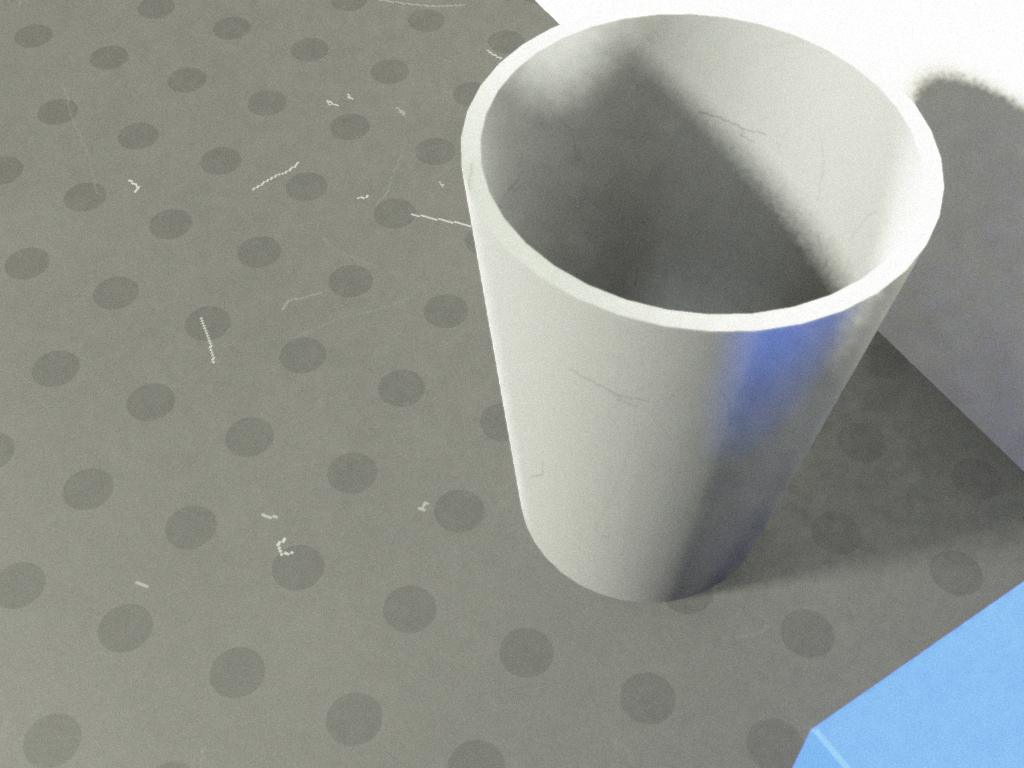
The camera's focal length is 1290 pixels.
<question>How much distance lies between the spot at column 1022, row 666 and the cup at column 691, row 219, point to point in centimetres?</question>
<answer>10.0</answer>
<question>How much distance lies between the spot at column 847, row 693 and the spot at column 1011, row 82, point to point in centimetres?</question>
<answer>11.9</answer>
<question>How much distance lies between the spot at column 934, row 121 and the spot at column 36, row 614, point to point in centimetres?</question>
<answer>20.5</answer>
